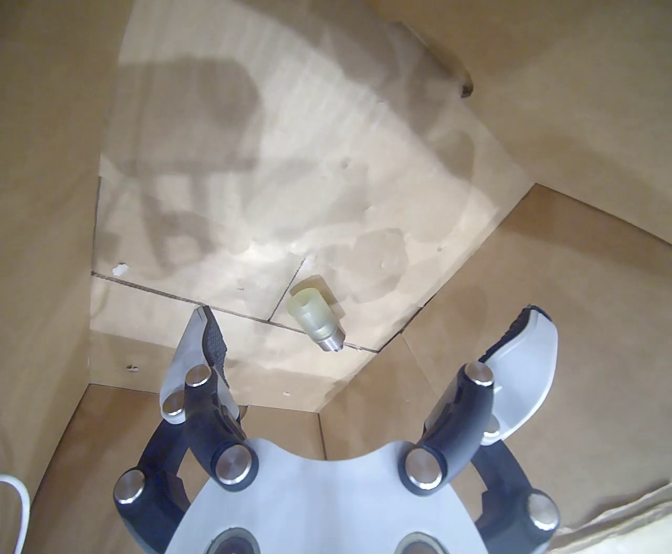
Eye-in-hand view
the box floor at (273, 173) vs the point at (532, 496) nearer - The point at (532, 496).
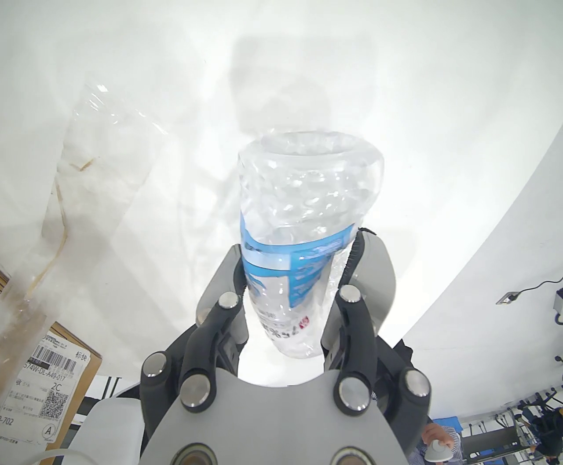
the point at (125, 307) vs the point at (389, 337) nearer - The point at (125, 307).
